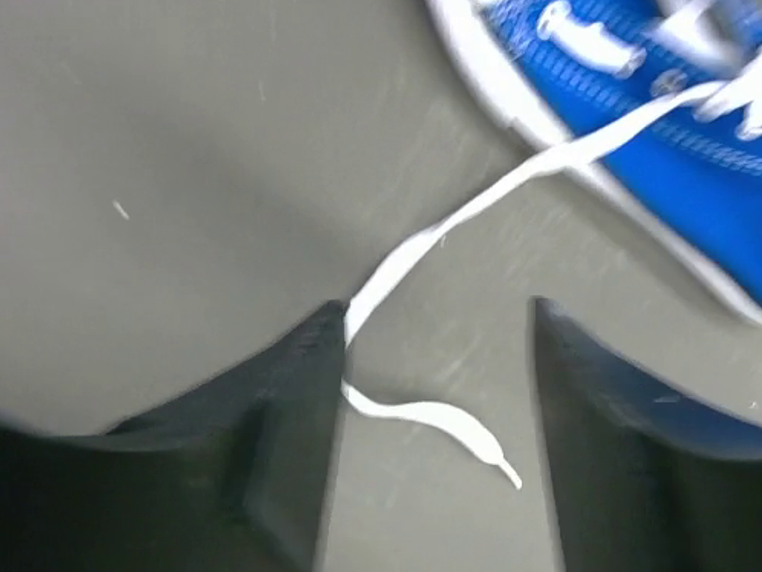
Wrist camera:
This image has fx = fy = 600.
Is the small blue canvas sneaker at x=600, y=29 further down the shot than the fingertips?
No

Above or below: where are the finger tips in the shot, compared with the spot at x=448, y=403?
Above

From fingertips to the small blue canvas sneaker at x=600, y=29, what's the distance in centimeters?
Around 13.6 centimetres

